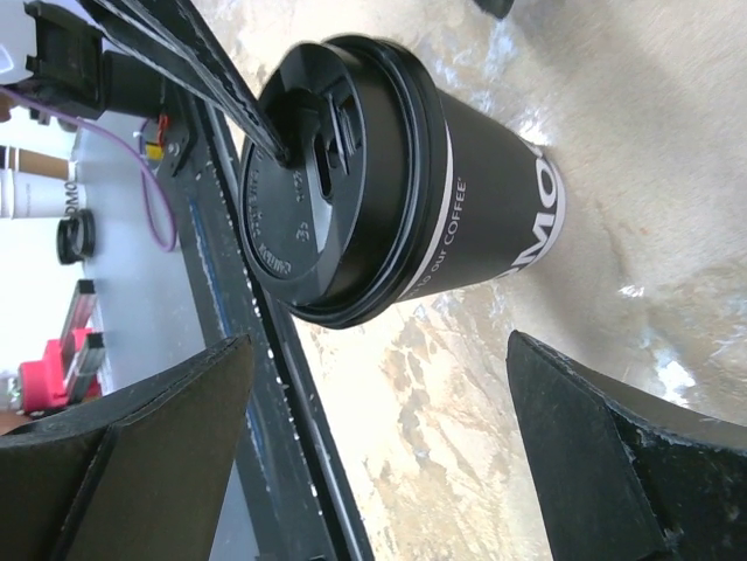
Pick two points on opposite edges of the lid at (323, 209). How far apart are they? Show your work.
Physical size ≈ 7.0 cm
Endpoints: (319, 304), (332, 46)
Size in the image = √((332 - 319)² + (304 - 46)²) = 258 px
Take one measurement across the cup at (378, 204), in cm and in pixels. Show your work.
Physical size ≈ 8.6 cm
Endpoints: (295, 315), (456, 100)
Size in the image = √((456 - 295)² + (315 - 100)²) = 269 px
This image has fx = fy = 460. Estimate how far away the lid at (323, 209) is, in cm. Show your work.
Depth = focal length × physical size / size in the image = 460 × 7.0 / 258 = 12.5 cm
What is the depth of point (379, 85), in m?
0.119
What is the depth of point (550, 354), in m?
0.120
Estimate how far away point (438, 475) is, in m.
0.262
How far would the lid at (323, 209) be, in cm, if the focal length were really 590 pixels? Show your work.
Depth = focal length × physical size / size in the image = 590 × 7.0 / 258 = 16.0 cm
